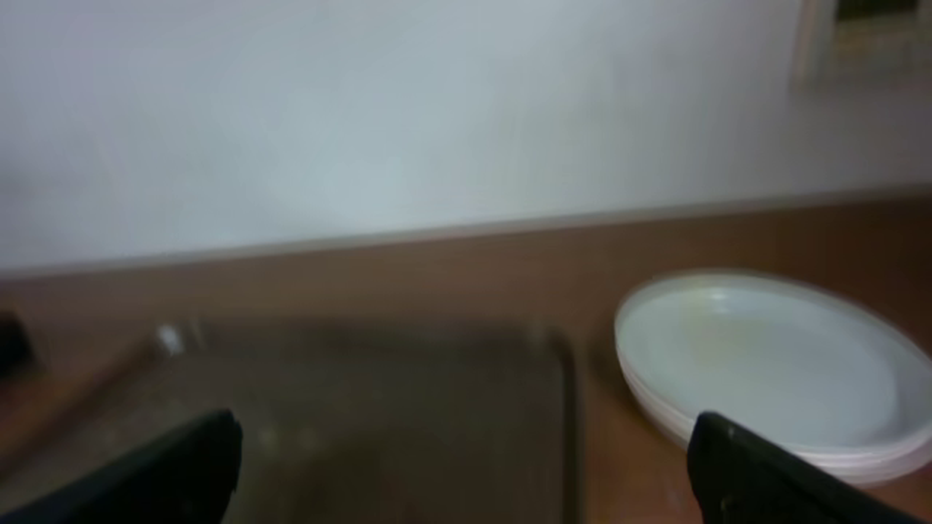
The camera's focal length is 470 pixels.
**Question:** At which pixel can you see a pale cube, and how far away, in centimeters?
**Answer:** No pale cube in view, so I can't say.

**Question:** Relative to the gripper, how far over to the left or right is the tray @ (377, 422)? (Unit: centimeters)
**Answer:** 6.3cm left, roughly.

